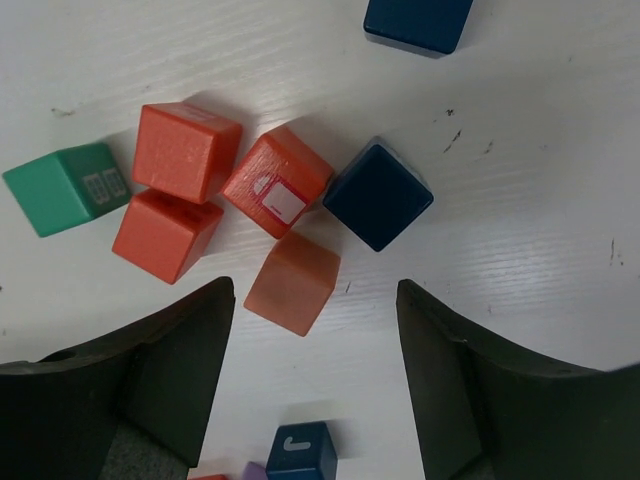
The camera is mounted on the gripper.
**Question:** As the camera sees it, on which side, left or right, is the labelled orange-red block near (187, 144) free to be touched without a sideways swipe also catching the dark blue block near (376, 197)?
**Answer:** left

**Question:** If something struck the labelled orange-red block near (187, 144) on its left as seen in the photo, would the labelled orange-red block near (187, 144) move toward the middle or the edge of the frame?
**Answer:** the middle

